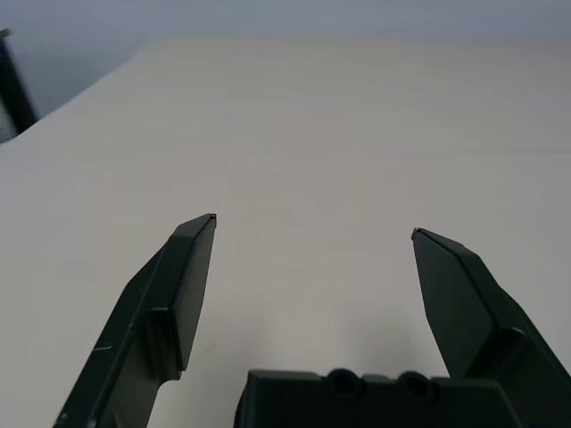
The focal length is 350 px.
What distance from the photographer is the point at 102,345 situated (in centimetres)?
6.8

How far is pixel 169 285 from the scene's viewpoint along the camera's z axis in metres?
0.083

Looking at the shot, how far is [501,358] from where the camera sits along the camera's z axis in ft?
0.261

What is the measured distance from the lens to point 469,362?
0.085 meters

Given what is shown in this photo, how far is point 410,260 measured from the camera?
0.221 metres

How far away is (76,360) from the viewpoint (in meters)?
0.172

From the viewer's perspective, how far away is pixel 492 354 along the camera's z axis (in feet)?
0.264
